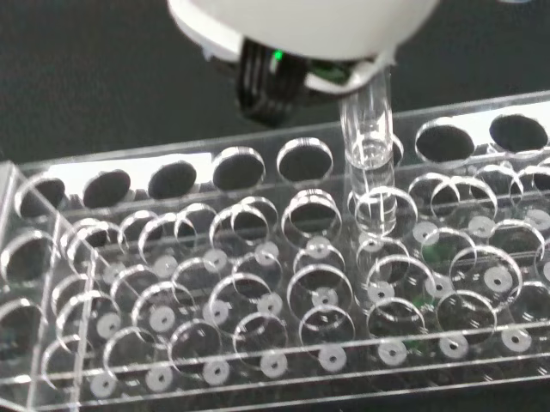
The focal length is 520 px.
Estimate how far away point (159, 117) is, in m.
0.300
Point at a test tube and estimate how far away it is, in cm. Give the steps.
Location: (365, 112)
Endpoints: (345, 154), (392, 151)
Size in the image = sqrt((392 - 345)**2 + (154 - 151)**2) = 47 px
True size ~ 1.6 cm
Distance from the camera = focal length * true size / size in the image = 520 * 1.6 / 47 = 17.7 cm
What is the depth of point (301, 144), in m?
0.193
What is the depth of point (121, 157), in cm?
19.7
